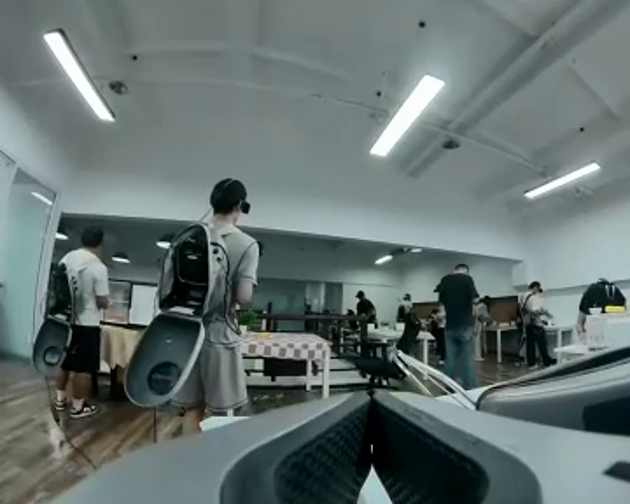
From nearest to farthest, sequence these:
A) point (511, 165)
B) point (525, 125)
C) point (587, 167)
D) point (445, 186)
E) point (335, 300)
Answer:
point (587, 167) < point (525, 125) < point (511, 165) < point (445, 186) < point (335, 300)

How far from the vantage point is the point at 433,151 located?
3.405m

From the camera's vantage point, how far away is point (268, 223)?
359.4 centimetres

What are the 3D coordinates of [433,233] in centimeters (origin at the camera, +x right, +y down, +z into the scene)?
(190.3, -31.6, 398.9)

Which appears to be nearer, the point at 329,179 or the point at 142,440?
the point at 142,440

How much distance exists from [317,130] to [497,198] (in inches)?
143.52

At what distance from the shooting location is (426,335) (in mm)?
3453

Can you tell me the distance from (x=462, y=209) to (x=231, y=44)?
4.201 meters

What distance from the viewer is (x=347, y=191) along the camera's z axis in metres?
3.879

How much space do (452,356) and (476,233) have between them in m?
2.489

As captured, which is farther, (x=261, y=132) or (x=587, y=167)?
(x=261, y=132)

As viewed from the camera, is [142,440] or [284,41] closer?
[142,440]

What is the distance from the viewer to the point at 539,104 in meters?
2.160

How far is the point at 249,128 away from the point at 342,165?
4.879ft

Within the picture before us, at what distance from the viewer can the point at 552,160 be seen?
288.9 centimetres

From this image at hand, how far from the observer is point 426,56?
221.2cm

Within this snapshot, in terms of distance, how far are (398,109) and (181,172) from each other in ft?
9.658

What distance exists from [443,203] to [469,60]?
96.83 inches

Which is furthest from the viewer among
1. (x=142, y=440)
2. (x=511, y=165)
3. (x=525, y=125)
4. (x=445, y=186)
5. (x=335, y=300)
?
(x=335, y=300)

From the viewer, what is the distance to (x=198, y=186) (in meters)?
3.530

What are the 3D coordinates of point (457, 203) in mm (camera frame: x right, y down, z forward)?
(2489, -886, 4191)

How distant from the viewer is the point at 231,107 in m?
3.411

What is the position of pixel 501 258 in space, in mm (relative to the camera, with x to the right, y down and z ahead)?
(3433, 86, 4134)
